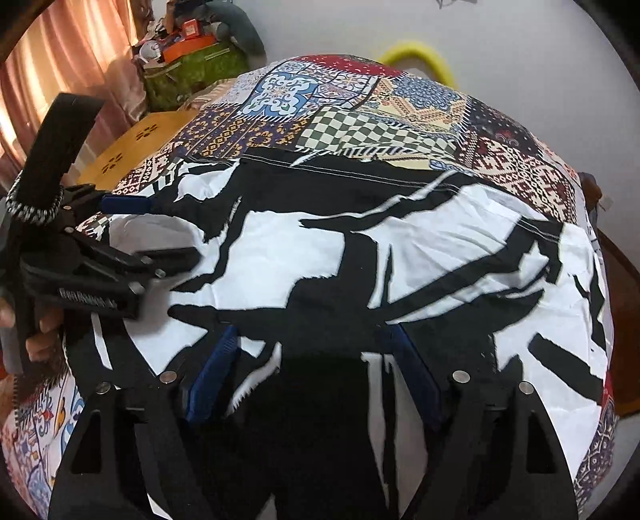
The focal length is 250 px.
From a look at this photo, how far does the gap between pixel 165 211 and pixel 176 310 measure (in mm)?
104

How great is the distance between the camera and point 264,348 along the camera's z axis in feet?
0.363

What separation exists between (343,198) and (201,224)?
104mm

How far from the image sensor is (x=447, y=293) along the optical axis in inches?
4.42

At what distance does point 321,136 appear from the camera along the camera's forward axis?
297 millimetres

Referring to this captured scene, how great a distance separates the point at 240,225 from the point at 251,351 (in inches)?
3.38

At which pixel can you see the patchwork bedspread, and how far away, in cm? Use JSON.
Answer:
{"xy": [360, 112], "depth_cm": 32.2}

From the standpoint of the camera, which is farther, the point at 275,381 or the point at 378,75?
the point at 378,75

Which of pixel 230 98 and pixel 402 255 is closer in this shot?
pixel 402 255

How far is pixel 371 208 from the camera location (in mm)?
153

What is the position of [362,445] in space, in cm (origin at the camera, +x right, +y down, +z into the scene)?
(2.1, 7.6, 8.3)

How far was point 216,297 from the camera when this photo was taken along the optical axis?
13.0 centimetres

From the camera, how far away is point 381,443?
3.25 inches

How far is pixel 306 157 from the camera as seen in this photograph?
192mm

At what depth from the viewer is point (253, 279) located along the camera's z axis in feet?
0.435

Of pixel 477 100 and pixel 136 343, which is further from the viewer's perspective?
pixel 477 100

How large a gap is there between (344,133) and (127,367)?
1.101 ft

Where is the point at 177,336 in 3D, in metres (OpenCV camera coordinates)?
(-0.075, 0.039, 0.118)
